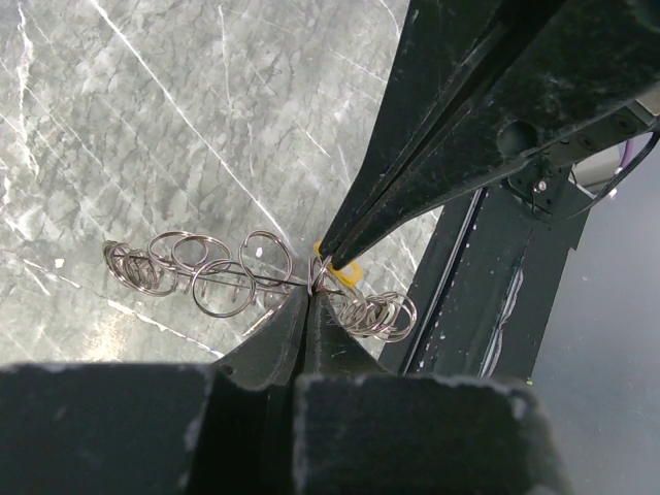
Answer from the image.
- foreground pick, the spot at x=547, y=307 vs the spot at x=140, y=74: The spot at x=140, y=74
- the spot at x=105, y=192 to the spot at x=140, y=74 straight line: 9.9 cm
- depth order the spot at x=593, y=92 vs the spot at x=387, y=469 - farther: The spot at x=593, y=92
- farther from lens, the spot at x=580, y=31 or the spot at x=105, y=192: The spot at x=105, y=192
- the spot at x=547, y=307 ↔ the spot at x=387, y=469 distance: 43.6 cm
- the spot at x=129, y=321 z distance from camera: 29.4 cm
